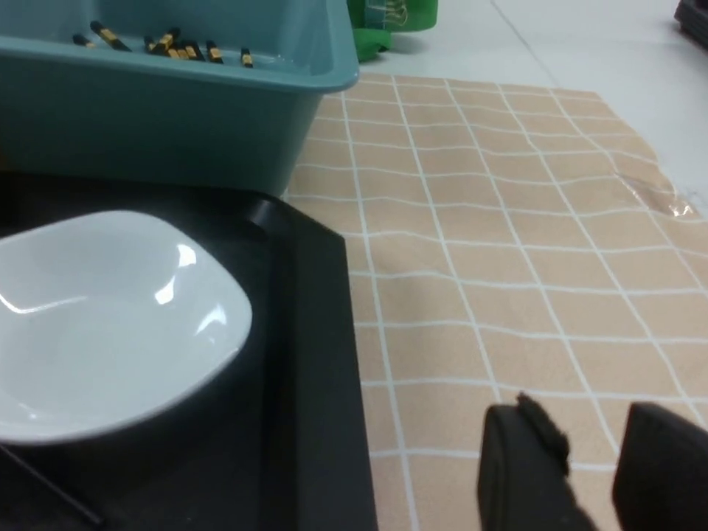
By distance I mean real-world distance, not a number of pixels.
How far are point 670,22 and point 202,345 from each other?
91.5 centimetres

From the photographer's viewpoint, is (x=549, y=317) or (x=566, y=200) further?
(x=566, y=200)

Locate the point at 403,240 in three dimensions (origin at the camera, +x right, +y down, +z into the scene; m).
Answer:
(0.033, -0.016, 0.440)

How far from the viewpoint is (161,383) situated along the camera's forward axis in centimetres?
28.1

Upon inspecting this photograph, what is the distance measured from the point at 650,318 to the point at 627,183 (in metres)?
0.175

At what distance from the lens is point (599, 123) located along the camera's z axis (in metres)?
0.638

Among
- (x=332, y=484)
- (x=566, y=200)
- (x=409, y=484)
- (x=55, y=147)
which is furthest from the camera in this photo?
(x=566, y=200)

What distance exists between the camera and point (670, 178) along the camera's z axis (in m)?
0.564

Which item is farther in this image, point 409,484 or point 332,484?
point 409,484

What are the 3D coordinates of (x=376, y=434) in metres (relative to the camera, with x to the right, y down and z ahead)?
(0.010, 0.078, 0.310)

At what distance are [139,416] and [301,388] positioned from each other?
2.58 inches

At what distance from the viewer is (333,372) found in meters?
0.290

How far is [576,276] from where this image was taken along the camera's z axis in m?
0.434

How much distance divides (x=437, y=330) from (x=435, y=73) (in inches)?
15.39

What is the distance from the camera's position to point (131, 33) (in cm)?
57.4

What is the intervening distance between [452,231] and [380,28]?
11.62 inches

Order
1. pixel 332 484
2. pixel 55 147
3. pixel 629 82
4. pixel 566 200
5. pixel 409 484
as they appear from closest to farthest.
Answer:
pixel 332 484, pixel 409 484, pixel 55 147, pixel 566 200, pixel 629 82

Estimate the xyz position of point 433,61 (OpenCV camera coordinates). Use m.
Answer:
(0.083, -0.215, 0.714)

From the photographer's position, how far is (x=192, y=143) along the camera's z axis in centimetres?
39.9

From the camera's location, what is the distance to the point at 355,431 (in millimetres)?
266

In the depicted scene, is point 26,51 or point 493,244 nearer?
point 26,51

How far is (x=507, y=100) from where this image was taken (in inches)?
25.84

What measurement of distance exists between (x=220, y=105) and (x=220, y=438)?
18.9 centimetres
